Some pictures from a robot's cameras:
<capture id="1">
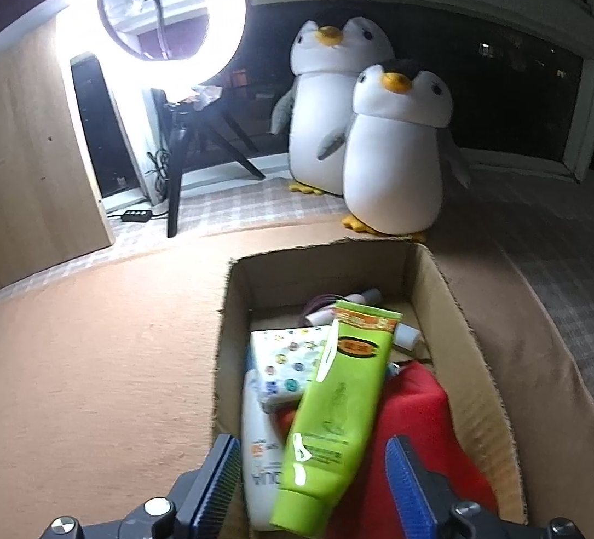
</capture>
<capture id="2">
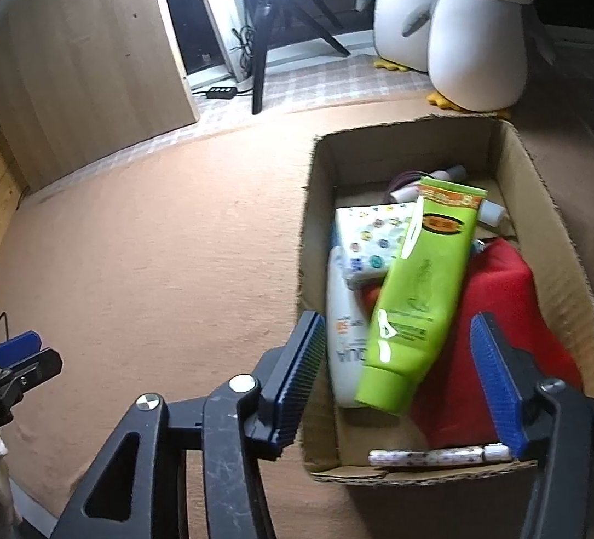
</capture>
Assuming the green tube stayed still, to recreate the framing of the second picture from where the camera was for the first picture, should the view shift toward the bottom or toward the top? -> Toward the bottom
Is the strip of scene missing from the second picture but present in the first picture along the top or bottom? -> Top
